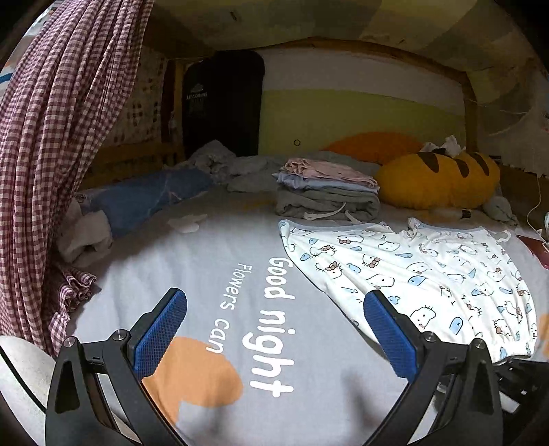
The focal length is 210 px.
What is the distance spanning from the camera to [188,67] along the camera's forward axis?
3.182 feet

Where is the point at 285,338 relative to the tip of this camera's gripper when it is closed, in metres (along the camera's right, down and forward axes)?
(0.013, 0.074, 0.058)

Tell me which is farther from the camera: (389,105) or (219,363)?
(389,105)

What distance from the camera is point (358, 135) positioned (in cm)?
103.0

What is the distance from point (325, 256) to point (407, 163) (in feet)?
1.712

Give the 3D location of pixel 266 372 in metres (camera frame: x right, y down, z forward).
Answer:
(-0.006, 0.127, 0.155)

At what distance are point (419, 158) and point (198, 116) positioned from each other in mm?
1173

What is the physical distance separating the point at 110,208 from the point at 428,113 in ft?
5.397

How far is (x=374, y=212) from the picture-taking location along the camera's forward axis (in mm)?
536

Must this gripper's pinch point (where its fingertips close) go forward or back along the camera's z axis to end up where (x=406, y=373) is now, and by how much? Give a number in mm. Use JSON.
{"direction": "back", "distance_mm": 77}

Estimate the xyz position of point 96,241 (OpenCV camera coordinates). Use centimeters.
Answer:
(-34.8, 2.6, 30.5)

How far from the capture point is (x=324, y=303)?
23.5 centimetres

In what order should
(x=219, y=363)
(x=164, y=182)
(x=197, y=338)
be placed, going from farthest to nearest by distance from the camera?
1. (x=164, y=182)
2. (x=197, y=338)
3. (x=219, y=363)

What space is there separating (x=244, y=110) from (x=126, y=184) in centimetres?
79.4

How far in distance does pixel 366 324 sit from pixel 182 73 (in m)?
1.531

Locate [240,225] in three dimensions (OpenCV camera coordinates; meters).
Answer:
(-0.074, -0.008, 0.475)

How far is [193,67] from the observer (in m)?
0.963

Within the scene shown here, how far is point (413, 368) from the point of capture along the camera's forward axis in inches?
1.98

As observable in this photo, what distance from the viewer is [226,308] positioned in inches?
8.86

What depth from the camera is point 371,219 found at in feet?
1.752

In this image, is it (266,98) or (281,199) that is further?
(266,98)

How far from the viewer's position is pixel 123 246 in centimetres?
35.2

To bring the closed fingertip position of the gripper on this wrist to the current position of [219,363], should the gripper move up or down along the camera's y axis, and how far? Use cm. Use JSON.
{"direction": "down", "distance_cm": 8.8}

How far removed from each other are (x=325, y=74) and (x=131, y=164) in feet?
3.772

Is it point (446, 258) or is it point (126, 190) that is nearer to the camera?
point (446, 258)

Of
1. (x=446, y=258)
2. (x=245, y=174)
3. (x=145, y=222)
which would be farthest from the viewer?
(x=245, y=174)

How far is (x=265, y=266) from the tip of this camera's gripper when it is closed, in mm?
184
